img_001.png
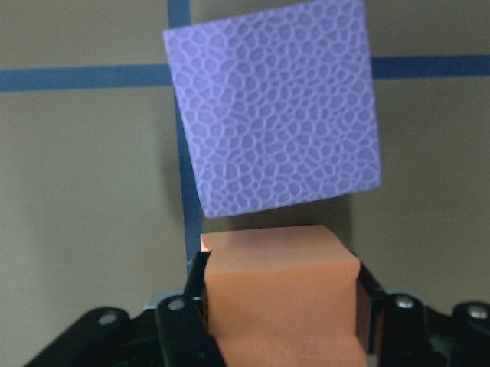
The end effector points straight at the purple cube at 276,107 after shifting 0.3 centimeters to the left and 7.0 centimeters up.
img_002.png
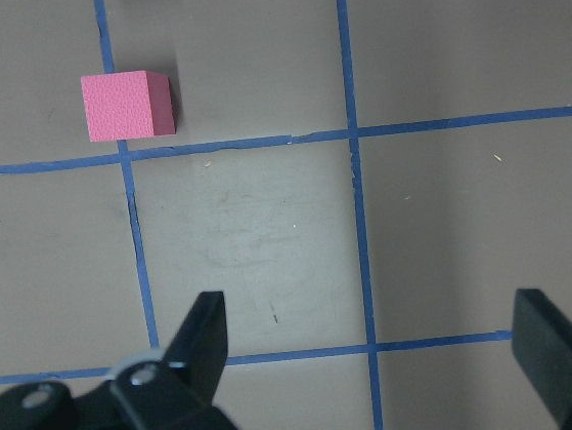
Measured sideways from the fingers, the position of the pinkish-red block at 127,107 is 20.5 centimeters to the left.
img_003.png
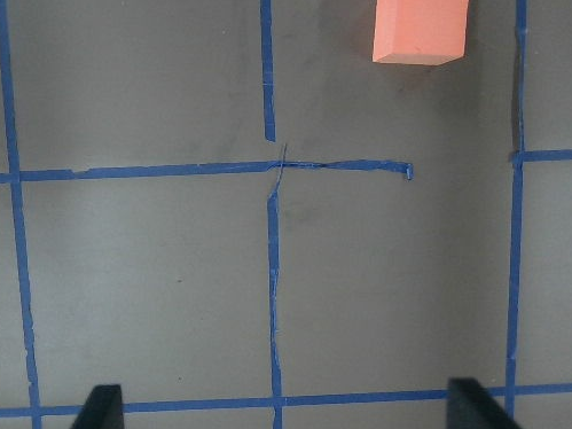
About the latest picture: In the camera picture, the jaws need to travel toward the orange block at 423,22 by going up.
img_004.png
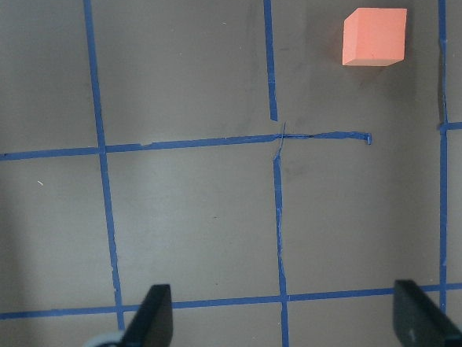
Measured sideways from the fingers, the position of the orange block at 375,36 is 13.3 centimeters to the right.
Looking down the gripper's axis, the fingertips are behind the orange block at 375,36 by 29.8 centimeters.
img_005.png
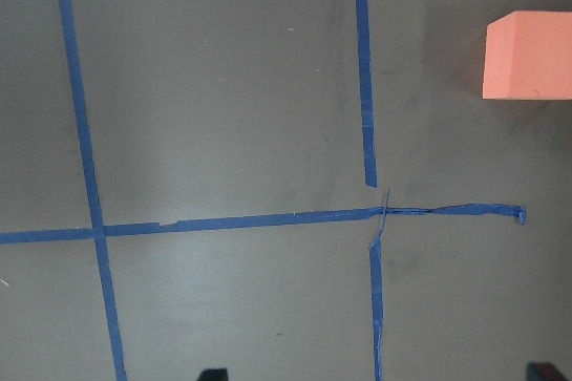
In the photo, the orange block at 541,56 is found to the right of the gripper.
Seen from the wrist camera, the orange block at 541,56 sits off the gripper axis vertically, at 14.1 centimeters up.
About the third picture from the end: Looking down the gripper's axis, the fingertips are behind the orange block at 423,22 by 29.2 centimeters.
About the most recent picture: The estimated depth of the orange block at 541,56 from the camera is 34.8 centimeters.
